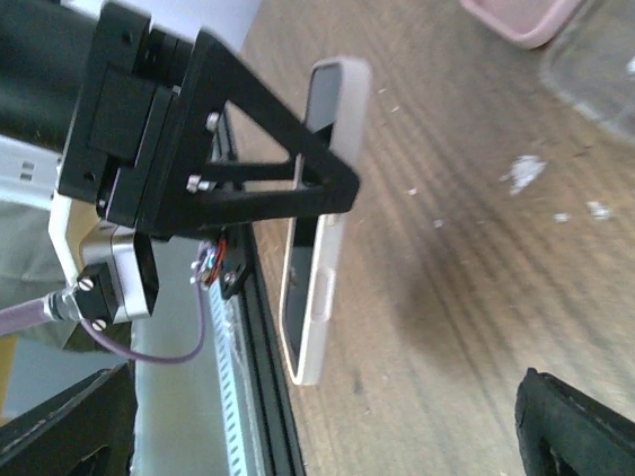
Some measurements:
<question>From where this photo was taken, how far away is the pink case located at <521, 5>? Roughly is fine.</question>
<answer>Approximately 23 cm.</answer>
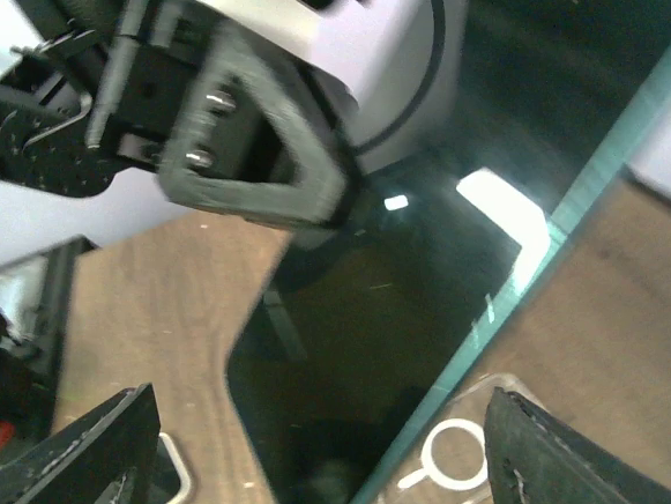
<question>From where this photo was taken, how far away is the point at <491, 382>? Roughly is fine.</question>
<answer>Approximately 40 cm.</answer>
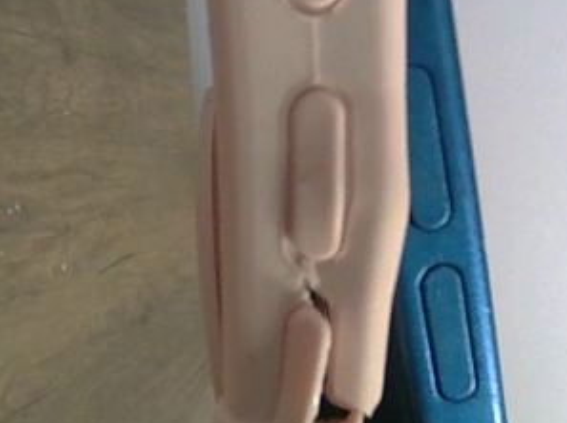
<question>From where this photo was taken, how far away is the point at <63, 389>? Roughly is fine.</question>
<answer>Approximately 47 cm.</answer>
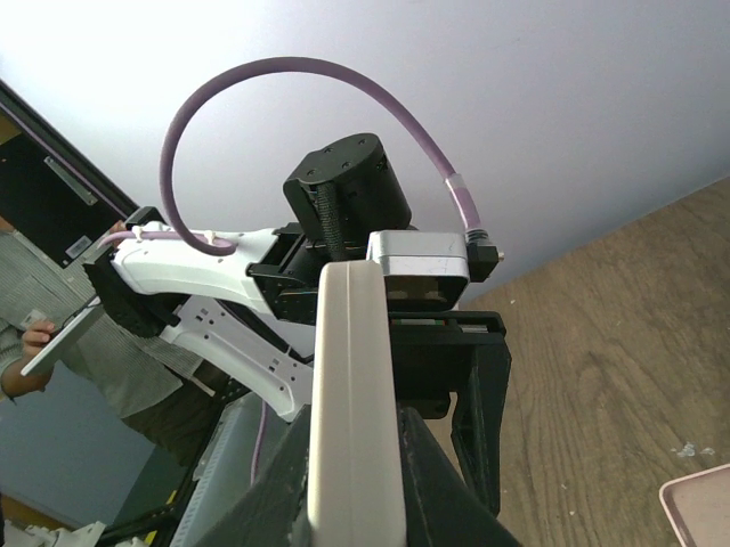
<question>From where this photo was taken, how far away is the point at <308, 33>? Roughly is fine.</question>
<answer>Approximately 61 cm.</answer>
